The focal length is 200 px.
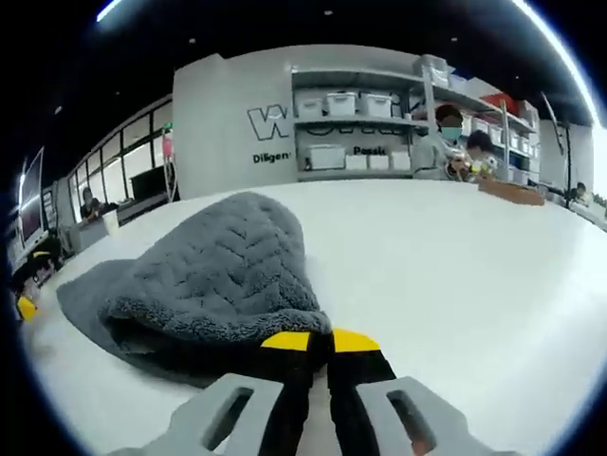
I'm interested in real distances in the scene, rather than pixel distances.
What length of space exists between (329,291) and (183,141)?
2.997 metres

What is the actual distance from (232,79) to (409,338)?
3055mm

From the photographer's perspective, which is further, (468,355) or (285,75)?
(285,75)

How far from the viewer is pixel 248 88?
200.3 cm

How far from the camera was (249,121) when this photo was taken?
7.155 feet

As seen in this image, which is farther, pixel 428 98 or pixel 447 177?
pixel 428 98

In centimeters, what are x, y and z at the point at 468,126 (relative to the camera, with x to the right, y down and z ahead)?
(193.9, -138.9, 168.0)

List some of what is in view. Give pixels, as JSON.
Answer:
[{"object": "grey towel", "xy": [213, 275]}]

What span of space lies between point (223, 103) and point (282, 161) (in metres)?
1.208

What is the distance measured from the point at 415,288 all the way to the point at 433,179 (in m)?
1.221

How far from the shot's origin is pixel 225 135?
87.04 inches

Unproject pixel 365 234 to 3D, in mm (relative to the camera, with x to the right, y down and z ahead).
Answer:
(78, -4, 298)

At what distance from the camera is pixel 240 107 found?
6.872ft

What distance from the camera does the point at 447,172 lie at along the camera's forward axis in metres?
1.014

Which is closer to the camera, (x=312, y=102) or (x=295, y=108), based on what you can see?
(x=312, y=102)

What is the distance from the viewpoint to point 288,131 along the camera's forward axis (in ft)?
7.439

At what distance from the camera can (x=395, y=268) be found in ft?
0.673

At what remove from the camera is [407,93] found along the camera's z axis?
1.990 metres
